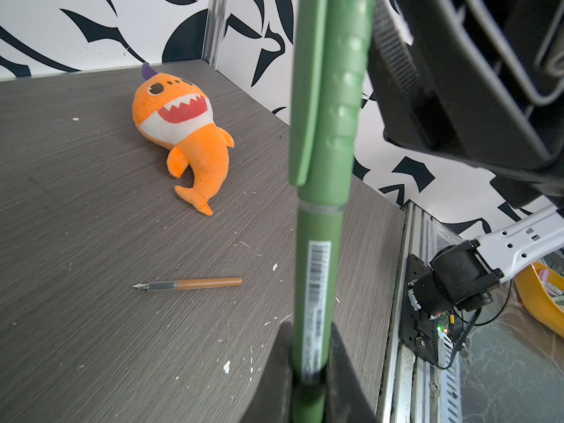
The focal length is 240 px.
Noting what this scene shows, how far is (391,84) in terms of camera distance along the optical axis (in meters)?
0.07

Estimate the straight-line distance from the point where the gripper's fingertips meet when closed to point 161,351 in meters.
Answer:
0.24

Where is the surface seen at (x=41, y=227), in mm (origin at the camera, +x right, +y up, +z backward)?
(-273, -16, -301)

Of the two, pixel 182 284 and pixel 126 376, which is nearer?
pixel 126 376

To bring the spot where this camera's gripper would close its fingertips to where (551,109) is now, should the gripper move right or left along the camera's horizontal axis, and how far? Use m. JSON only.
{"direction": "right", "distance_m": 0.061}

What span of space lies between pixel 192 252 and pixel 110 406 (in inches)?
6.26

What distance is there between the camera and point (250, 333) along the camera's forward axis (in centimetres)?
30.9

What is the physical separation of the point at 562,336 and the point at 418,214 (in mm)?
426

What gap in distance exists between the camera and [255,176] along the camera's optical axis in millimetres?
486

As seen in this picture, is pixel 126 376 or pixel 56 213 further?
pixel 56 213

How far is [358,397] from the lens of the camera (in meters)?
0.06

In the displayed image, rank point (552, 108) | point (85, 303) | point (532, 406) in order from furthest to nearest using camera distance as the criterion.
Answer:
1. point (532, 406)
2. point (85, 303)
3. point (552, 108)

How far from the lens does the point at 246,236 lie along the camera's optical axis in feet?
1.29

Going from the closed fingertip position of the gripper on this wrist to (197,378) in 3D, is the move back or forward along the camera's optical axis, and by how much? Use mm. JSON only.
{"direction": "forward", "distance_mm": 170}

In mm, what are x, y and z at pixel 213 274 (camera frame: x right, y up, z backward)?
(-91, -79, -337)

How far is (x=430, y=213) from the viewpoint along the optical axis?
65.8cm

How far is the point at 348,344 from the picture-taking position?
0.34 meters

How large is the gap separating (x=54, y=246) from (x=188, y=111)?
23.0cm

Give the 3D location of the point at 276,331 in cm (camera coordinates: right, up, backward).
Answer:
(-0.6, -14.8, -32.1)

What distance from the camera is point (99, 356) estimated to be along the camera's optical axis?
253 mm

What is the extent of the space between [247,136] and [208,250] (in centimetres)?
29.8

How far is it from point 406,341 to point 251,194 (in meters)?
0.35

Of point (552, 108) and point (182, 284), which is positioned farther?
point (182, 284)

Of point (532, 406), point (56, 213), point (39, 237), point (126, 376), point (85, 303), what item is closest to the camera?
point (126, 376)

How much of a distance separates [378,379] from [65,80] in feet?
2.25

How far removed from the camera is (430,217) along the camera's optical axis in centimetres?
64.9

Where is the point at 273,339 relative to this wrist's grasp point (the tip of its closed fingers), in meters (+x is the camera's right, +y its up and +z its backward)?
(-0.019, -0.106, -0.219)
